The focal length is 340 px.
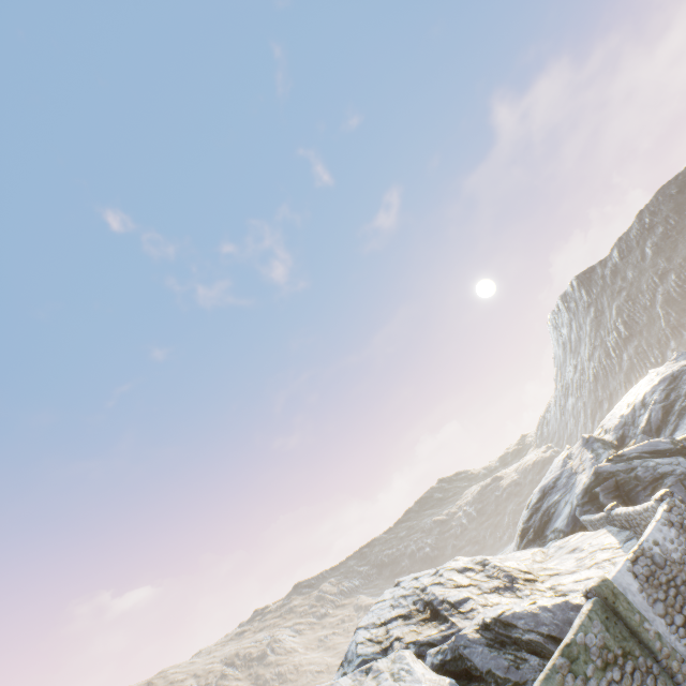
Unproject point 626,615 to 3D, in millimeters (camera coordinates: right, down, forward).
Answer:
(7678, 7388, 9289)

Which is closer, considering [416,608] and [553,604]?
[553,604]

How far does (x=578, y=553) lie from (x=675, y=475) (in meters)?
7.35

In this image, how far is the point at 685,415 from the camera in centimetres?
2639

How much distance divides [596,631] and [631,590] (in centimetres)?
207

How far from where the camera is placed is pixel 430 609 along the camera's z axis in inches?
655

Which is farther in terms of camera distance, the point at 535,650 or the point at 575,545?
the point at 575,545

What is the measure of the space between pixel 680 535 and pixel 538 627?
231 inches

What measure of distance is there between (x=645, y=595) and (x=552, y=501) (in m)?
21.4

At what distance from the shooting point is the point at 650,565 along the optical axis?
35.0 ft

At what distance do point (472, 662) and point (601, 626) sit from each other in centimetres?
421

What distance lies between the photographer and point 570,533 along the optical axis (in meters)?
23.8

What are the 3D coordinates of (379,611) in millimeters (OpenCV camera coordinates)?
(2050, 14886, 19016)

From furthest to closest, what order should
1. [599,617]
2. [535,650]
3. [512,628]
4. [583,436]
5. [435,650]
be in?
[583,436]
[435,650]
[512,628]
[535,650]
[599,617]

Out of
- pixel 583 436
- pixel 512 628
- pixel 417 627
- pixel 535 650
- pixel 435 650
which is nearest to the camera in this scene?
pixel 535 650

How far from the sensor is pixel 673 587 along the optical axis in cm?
1028

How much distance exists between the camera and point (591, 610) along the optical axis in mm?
9344

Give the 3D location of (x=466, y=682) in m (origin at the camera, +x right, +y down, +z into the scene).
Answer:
(3.94, 10.80, 10.92)

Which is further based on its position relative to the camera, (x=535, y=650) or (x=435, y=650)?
(x=435, y=650)

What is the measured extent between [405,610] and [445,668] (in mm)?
6244

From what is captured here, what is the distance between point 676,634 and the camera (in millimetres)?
9344

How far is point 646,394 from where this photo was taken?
102ft

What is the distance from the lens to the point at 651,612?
9617 millimetres
